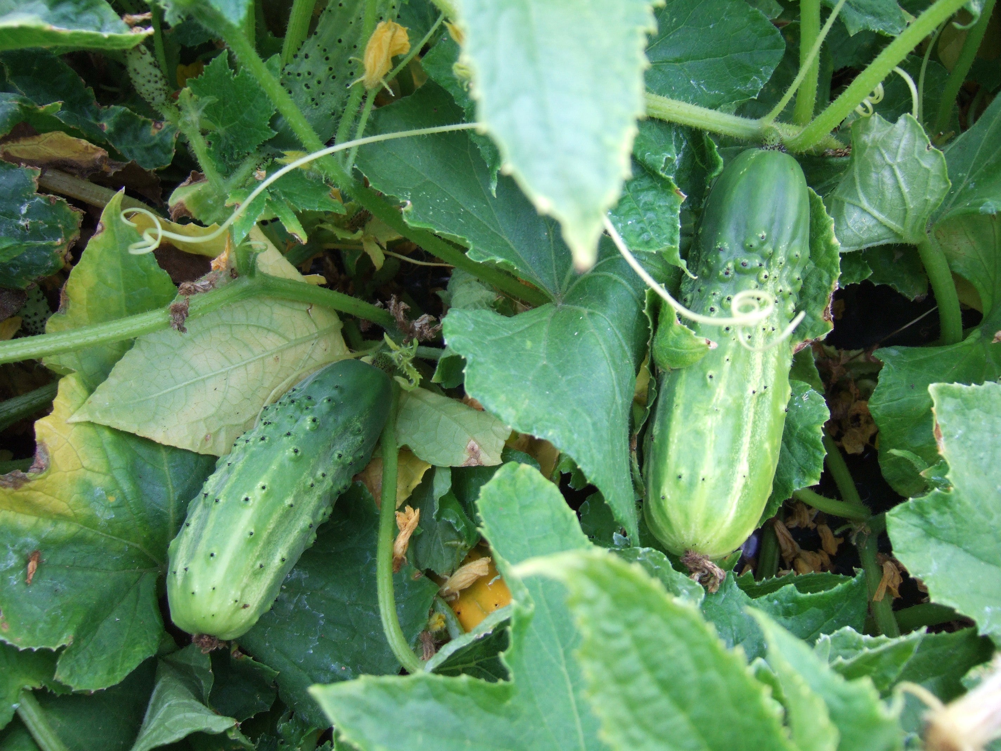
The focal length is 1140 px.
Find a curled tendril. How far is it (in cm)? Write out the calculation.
Position in the image: (160, 233)
Opposite edges: (130, 245), (476, 122)
Span in pixels = sqrt((476 - 130)^2 + (245 - 122)^2) = 367 px
Real span ≈ 12.1 cm
Depth = focal length * real span / span in pixels = 1140 * 12.1 / 367 = 37.6 cm
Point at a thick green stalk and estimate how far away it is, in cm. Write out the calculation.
Position in the image: (356, 185)
Opposite edges: (203, 11), (543, 302)
Span in pixels = sqrt((543 - 203)^2 + (302 - 11)^2) = 448 px
Real span ≈ 15.2 cm
Depth = focal length * real span / span in pixels = 1140 * 15.2 / 448 = 38.7 cm
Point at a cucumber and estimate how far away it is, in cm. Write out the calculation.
Position in the image: (731, 378)
Opposite edges: (695, 552), (773, 152)
Span in pixels = sqrt((773 - 695)^2 + (552 - 152)^2) = 408 px
Real span ≈ 12.8 cm
Depth = focal length * real span / span in pixels = 1140 * 12.8 / 408 = 35.8 cm
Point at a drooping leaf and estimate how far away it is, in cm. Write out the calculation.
Position in the image: (216, 368)
Opposite edges: (74, 421), (332, 313)
Span in pixels = sqrt((332 - 74)^2 + (421 - 313)^2) = 280 px
Real span ≈ 9.8 cm
Depth = focal length * real span / span in pixels = 1140 * 9.8 / 280 = 39.9 cm
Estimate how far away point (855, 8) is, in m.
0.399
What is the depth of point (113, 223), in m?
0.380
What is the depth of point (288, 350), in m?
0.413
